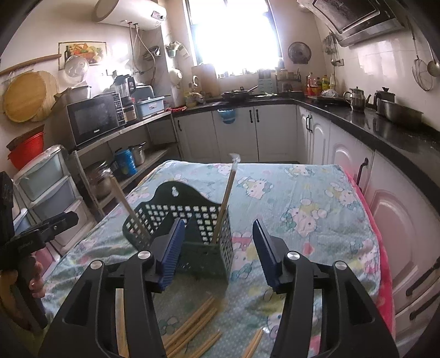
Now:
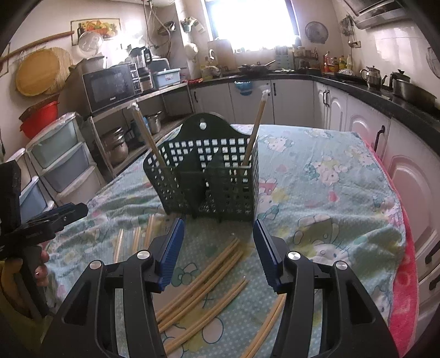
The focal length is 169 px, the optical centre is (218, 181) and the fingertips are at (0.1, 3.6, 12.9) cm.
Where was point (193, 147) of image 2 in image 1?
[168, 210]
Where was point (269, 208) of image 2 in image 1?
[242, 266]
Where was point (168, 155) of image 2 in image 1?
[146, 215]
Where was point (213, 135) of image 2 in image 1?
[185, 202]
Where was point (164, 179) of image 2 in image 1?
[143, 238]
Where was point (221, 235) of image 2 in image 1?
[198, 293]
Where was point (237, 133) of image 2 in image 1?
[208, 201]
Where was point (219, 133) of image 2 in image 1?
[191, 201]
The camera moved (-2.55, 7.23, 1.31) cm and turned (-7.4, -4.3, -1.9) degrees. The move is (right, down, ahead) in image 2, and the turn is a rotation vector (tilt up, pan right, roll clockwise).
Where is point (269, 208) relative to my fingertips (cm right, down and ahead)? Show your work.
Match in image 1: (242, 266)
Lens distortion: too large to triangulate
Depth by eye: about 27.8 cm
Right of the camera: about 8.7 cm
Down from the camera: about 4.7 cm
Offset = (right, down, depth) - fingertips = (8.7, 4.7, 27.8) - (0.1, 3.6, 12.9) = (8.6, 1.1, 14.9) cm
Would closing now pinch that exact spot? no
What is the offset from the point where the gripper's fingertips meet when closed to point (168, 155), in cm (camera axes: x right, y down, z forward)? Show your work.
Match in image 1: (146, 215)
Lens distortion: too large to triangulate
Depth by eye: about 30.9 cm
Right of the camera: about -9.5 cm
Down from the camera: about -5.0 cm
Offset = (right, down, depth) - fingertips = (-9.5, -5.0, 30.9) - (0.1, 3.6, 12.9) = (-9.6, -8.6, 18.0) cm
Would closing now pinch that exact spot? no
